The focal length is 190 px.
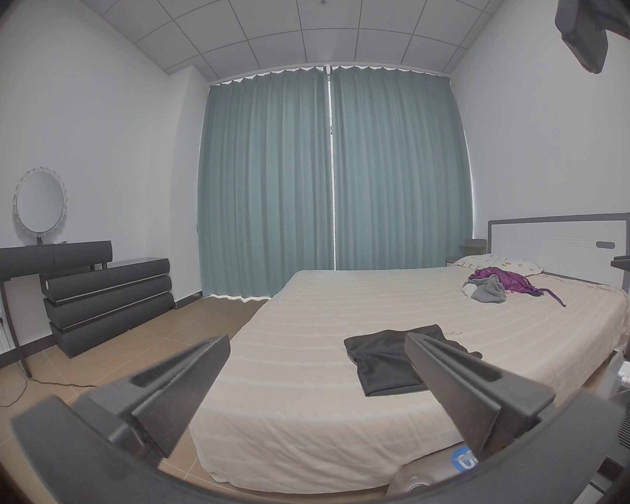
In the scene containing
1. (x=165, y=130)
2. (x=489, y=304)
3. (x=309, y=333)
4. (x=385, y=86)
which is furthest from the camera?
(x=385, y=86)

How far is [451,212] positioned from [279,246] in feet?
6.638

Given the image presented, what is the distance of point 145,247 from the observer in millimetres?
1713

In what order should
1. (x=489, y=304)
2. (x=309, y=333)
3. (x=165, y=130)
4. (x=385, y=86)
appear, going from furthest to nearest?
(x=385, y=86), (x=165, y=130), (x=489, y=304), (x=309, y=333)

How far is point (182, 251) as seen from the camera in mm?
1885

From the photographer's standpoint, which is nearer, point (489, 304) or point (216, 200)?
point (489, 304)

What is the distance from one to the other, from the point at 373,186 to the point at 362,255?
2.469ft

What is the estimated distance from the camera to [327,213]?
1.999 metres

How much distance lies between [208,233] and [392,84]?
116.23 inches

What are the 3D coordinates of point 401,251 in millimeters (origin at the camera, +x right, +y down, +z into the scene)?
(941, -7, 1978)

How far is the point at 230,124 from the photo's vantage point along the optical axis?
1990 millimetres

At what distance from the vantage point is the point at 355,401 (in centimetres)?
31.8

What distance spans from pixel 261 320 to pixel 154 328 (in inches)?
54.88

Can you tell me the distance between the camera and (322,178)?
77.33 inches

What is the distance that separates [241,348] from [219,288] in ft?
6.429

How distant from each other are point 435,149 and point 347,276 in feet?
6.012

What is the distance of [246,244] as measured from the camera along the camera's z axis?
2116 mm

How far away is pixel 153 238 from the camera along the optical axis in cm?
169.9

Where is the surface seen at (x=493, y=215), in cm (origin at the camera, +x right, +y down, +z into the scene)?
(185.6, -36.8, 150.4)

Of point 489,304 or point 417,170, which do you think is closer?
point 489,304

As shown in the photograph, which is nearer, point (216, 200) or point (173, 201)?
point (173, 201)

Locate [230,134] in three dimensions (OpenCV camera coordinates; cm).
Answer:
(-105.4, -144.6, 200.4)

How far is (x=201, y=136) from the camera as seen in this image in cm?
201.8
